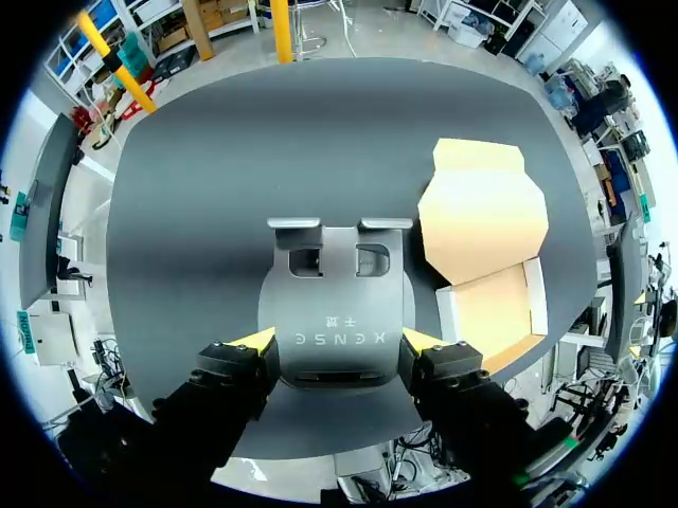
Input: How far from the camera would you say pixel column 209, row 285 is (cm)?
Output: 25.7 centimeters
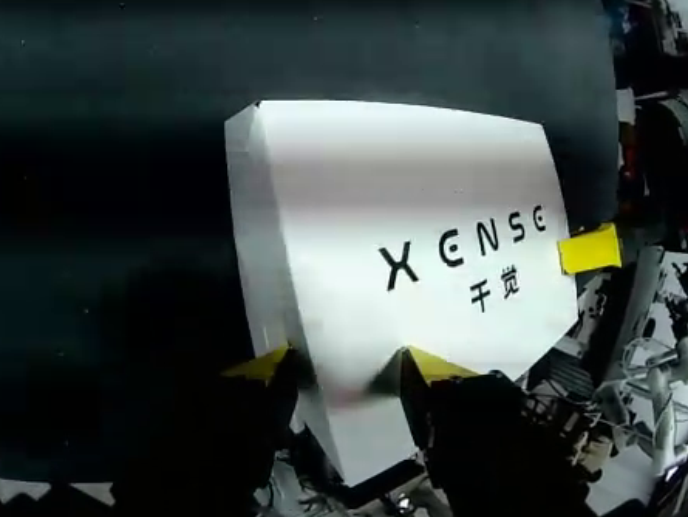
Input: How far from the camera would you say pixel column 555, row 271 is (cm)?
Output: 16.7 centimeters
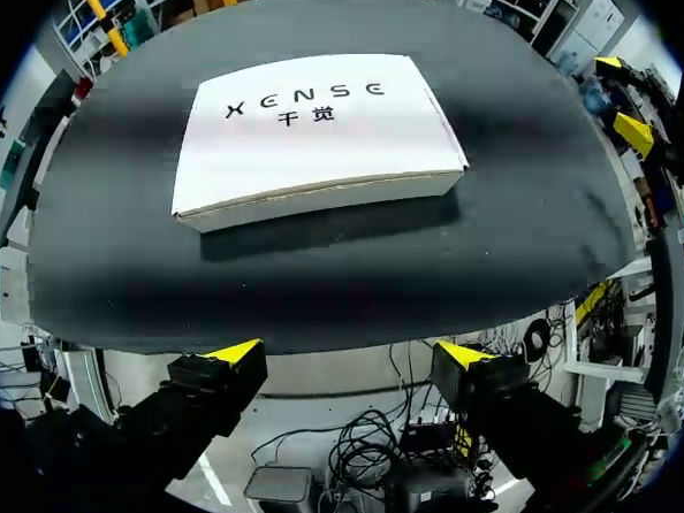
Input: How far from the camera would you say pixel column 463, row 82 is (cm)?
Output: 21.0 centimeters
